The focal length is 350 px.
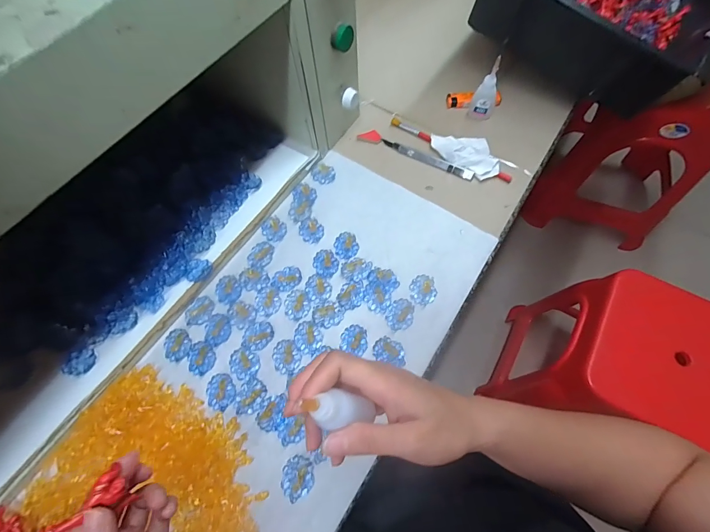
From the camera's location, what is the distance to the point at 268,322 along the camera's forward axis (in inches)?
16.21

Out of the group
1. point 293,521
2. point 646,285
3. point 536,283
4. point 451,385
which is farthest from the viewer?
point 536,283

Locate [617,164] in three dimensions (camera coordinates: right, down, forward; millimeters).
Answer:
(1052, -408, 1399)

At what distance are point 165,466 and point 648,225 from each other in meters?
1.427

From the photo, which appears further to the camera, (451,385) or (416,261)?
(451,385)

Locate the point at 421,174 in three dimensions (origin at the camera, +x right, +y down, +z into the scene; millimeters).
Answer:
(95, -131, 499)

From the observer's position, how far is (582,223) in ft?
4.086

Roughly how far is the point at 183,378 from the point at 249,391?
0.255ft

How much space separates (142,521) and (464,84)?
24.94 inches

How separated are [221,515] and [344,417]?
8.39 inches

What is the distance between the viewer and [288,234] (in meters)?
0.462

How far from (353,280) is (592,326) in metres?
0.526

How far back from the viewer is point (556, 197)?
1.193 metres

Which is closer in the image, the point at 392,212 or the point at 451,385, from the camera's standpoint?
the point at 392,212

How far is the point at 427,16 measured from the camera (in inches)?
26.04

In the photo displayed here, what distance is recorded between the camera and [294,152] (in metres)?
0.498

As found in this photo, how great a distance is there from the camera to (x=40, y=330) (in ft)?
1.286

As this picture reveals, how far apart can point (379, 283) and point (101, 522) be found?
0.308m

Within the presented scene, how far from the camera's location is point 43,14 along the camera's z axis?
0.206 m

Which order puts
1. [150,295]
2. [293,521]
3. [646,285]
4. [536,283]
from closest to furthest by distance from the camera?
[293,521] < [150,295] < [646,285] < [536,283]

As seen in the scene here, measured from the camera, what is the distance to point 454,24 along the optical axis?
610 millimetres

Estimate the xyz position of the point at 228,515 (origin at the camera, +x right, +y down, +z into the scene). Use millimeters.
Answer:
(-118, 232, 324)
